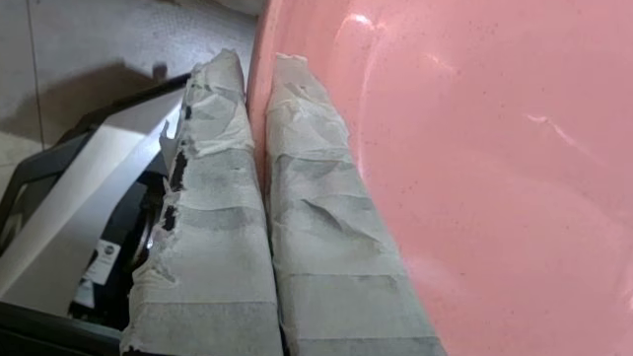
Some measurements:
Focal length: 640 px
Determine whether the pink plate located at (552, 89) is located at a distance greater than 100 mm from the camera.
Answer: Yes.
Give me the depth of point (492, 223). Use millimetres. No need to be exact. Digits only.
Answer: 185
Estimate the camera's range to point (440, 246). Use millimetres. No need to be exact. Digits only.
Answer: 179
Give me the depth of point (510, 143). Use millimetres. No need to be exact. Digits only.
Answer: 186
